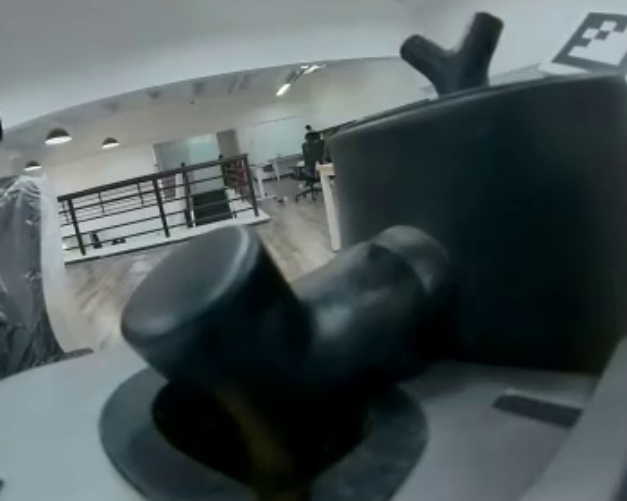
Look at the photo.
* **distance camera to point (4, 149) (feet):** 9.0
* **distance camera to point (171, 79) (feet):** 8.5
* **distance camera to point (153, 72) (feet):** 8.1
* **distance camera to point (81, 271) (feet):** 8.4
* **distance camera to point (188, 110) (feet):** 12.7
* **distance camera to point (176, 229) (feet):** 11.4
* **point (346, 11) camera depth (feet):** 10.2
